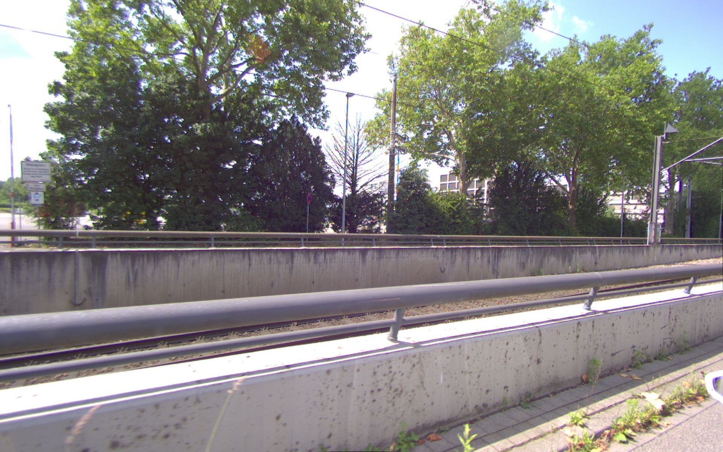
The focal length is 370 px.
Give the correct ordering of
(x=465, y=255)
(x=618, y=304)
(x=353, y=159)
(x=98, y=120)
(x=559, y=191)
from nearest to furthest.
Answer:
1. (x=618, y=304)
2. (x=465, y=255)
3. (x=98, y=120)
4. (x=353, y=159)
5. (x=559, y=191)

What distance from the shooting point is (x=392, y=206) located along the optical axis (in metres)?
26.0

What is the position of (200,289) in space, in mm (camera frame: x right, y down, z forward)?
(-3987, 1427, 9009)

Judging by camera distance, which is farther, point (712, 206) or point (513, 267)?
point (712, 206)

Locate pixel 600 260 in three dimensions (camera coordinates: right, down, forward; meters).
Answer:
(11.94, 1.55, 18.77)

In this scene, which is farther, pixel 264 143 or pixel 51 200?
pixel 264 143

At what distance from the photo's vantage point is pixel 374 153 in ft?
81.8

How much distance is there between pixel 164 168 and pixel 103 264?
10.5 metres

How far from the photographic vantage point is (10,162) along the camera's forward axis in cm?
1487

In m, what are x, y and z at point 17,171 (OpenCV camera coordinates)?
(-13.74, -2.19, 14.70)

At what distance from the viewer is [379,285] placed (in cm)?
1174

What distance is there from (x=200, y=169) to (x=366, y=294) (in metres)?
12.5

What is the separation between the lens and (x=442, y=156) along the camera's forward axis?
34982mm

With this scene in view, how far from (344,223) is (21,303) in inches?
731

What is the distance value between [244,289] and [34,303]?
4.11m

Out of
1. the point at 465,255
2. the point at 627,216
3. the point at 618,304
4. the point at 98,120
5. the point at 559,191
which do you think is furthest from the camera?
the point at 627,216

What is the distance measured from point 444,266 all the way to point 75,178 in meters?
16.8

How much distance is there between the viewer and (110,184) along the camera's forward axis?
1705 cm

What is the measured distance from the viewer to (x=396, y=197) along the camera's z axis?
82.8ft

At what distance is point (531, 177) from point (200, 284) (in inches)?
1181

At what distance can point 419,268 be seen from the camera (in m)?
12.5

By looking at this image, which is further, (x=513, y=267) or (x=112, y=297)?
(x=513, y=267)

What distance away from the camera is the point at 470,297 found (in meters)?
11.4
